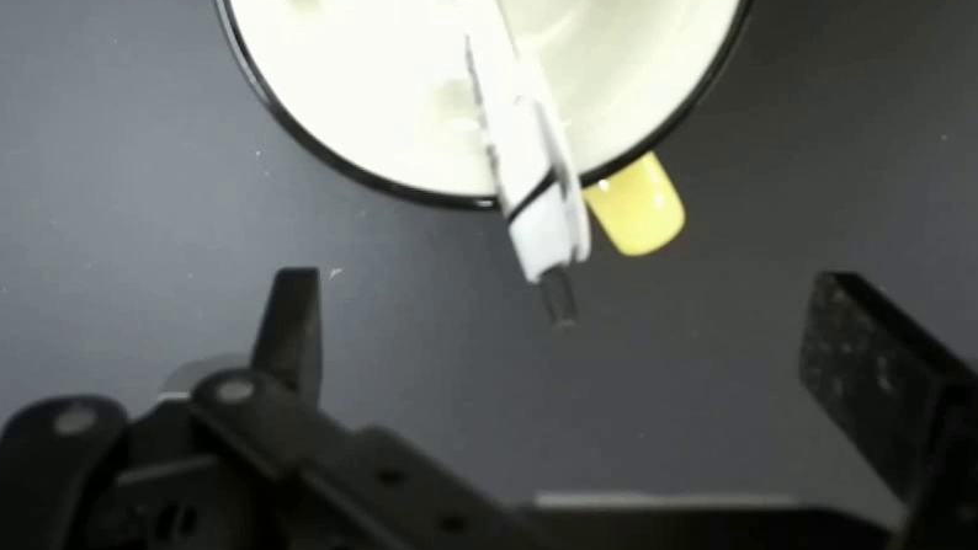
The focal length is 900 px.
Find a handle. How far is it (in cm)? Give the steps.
Position in the image: (637, 206)
Endpoints: (603, 228), (675, 189)
Apparent size = √((675 - 603)² + (228 - 189)²) = 82 px
True size ≈ 1.7 cm
Depth = focal length · true size / apparent size = 900 · 1.7 / 82 = 18.7 cm
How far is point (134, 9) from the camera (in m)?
0.243
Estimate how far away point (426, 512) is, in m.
0.086
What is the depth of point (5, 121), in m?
0.253
